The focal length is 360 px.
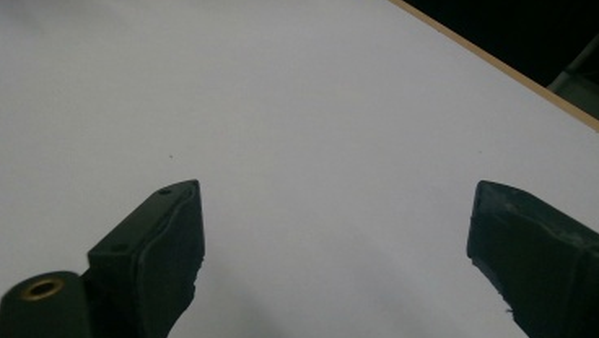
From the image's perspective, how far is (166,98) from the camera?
0.697 ft

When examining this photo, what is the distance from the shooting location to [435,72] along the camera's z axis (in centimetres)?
34.0

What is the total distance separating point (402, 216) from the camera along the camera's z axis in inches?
7.61

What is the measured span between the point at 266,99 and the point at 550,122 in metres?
0.277

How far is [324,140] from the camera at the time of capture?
0.223 m

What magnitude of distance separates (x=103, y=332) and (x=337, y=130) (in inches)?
7.44

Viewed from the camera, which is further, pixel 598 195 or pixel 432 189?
pixel 598 195

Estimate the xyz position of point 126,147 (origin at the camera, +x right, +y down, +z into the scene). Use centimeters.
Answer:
(-8.7, -1.1, 17.8)

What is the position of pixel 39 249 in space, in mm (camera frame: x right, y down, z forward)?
(-97, 30, 133)

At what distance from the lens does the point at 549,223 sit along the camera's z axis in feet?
0.236

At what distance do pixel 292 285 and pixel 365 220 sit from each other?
2.23 inches

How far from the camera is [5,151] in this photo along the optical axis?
0.159 metres

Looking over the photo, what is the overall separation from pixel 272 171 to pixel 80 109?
0.349ft

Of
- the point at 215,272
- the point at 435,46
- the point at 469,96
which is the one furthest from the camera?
the point at 435,46

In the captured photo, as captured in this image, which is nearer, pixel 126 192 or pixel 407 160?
pixel 126 192

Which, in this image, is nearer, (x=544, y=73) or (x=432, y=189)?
(x=432, y=189)

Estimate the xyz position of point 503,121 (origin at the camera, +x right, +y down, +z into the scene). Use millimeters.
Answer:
(179, -42, 307)

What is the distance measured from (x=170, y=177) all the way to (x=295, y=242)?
6.8cm

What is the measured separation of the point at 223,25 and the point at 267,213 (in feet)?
0.637

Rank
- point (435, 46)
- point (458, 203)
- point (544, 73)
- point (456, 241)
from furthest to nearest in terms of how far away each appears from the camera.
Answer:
point (544, 73), point (435, 46), point (458, 203), point (456, 241)

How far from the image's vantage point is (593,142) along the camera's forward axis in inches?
12.80

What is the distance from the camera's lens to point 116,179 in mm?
163

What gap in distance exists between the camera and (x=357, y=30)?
365 millimetres
